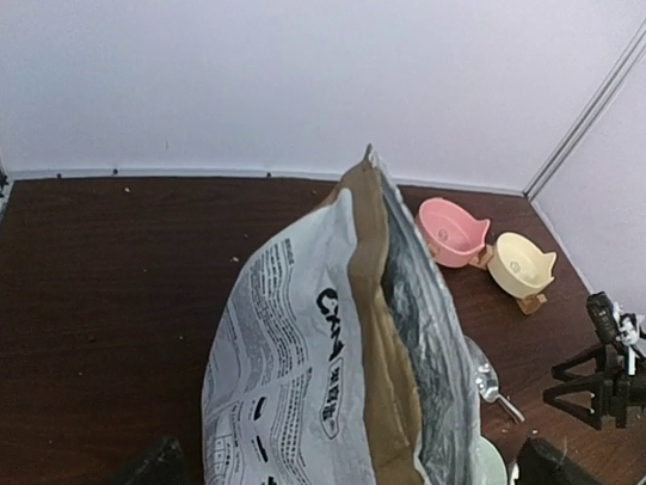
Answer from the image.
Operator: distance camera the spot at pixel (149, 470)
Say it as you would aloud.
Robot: Seven centimetres
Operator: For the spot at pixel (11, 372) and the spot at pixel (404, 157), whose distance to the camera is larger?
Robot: The spot at pixel (404, 157)
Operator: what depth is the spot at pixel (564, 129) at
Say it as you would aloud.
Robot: Eighty-three centimetres
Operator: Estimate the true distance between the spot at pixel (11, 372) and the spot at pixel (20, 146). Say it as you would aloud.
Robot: Thirty-seven centimetres
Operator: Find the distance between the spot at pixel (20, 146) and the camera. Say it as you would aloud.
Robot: Fifty-two centimetres
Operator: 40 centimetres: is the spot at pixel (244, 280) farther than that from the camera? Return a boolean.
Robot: False
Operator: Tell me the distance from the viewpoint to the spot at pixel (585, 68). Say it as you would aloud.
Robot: Sixty-nine centimetres
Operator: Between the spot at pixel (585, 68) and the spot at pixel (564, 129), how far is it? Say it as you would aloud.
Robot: Seventeen centimetres
